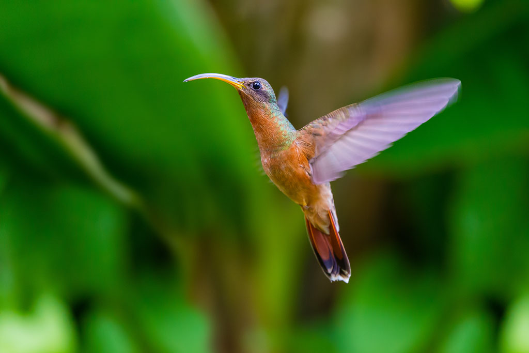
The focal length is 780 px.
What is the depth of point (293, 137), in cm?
36.9
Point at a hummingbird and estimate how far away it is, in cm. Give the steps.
Pixel: (330, 148)
Opposite edges: (270, 179), (457, 80)
Span in pixels = √((457 - 270)² + (179 - 80)²) = 212 px
Real span ≈ 9.4 cm
Distance = focal length × real span / span in pixels = 780 × 9.4 / 212 = 34.6 cm
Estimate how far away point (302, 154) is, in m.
0.368
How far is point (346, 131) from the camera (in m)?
0.353
